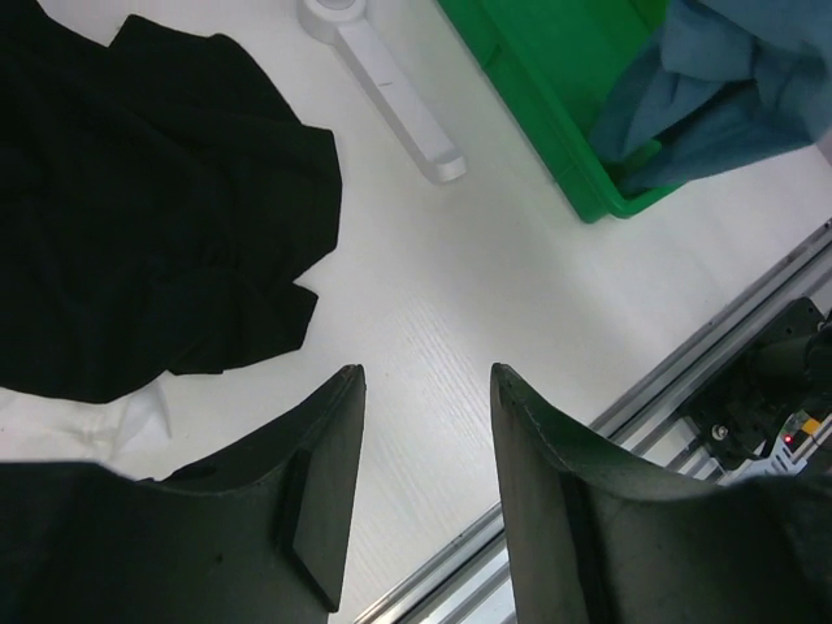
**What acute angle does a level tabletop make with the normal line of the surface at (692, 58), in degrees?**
10°

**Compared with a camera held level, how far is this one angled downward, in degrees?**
70°

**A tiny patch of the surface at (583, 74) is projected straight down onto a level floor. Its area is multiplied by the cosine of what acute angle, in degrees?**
0°

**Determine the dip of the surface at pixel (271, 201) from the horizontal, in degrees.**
6°

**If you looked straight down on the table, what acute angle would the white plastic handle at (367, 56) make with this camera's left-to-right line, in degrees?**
55°

